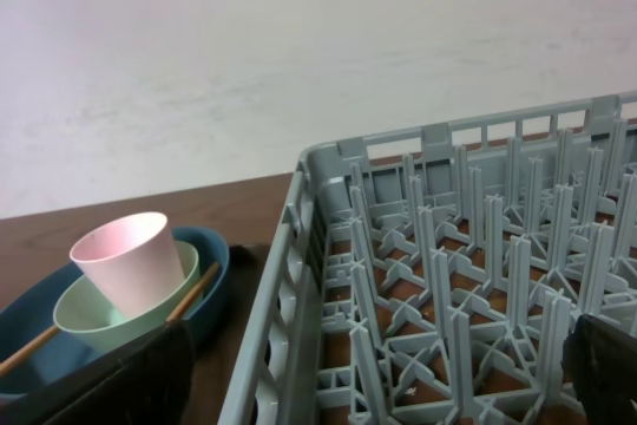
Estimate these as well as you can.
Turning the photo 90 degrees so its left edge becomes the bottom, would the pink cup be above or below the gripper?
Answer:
below
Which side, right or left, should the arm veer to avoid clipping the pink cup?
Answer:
right
